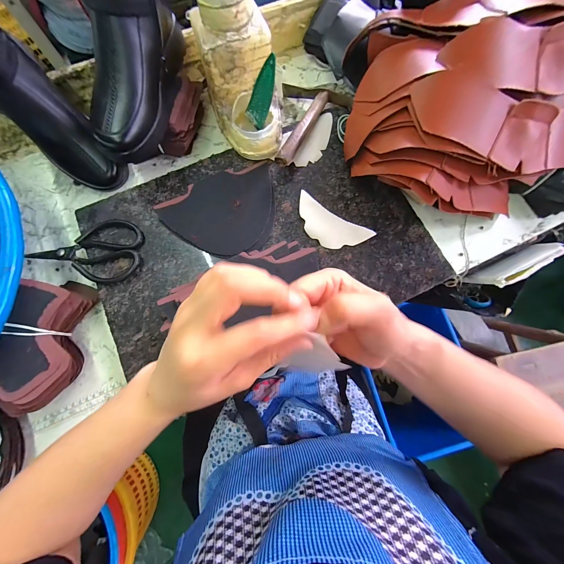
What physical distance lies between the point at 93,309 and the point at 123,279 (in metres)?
0.070

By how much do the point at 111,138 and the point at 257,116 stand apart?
21.0cm

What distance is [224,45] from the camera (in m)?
0.343

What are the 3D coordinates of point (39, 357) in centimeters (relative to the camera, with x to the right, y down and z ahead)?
(-30.4, 9.5, 31.7)

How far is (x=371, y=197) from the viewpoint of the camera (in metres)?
0.414

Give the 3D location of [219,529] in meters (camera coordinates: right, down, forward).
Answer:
(-0.051, 0.204, 0.208)

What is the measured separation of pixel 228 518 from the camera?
215 millimetres

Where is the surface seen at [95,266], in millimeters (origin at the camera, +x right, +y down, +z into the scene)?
(-287, -24, 390)

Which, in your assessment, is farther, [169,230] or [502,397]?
[169,230]

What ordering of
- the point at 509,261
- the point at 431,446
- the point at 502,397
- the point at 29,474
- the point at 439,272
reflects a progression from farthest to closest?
the point at 431,446
the point at 509,261
the point at 439,272
the point at 502,397
the point at 29,474

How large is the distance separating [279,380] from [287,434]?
0.305ft

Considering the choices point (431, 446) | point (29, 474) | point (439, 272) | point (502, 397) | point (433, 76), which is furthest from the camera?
point (431, 446)

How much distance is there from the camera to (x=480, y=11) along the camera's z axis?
328mm

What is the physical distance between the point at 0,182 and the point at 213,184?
0.278m

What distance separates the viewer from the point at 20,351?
0.314 meters

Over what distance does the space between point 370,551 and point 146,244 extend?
1.415 ft

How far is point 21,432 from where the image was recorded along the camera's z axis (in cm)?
34.3

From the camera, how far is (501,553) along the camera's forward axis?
0.585 feet

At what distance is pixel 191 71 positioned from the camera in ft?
1.519

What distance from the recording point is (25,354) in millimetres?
314

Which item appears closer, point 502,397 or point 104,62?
point 502,397

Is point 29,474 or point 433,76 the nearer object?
point 29,474

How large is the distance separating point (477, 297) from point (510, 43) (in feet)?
1.422
